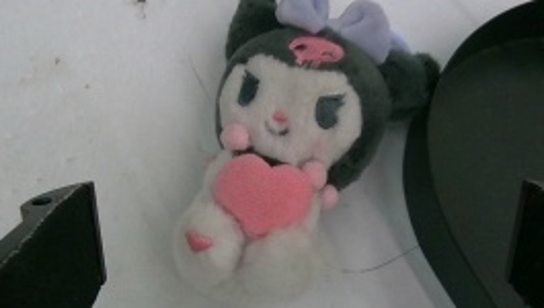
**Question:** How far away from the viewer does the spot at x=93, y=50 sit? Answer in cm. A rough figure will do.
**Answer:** 21 centimetres

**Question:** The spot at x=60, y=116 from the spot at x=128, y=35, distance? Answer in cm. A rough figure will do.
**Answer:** 5 centimetres

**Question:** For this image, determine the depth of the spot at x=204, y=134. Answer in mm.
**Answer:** 196 millimetres

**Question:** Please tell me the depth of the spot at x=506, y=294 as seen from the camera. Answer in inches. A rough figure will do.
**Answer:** 7 inches

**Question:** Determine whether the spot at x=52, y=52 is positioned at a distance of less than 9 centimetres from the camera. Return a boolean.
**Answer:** false

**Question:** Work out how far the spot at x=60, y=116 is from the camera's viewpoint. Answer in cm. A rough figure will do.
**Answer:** 20 centimetres

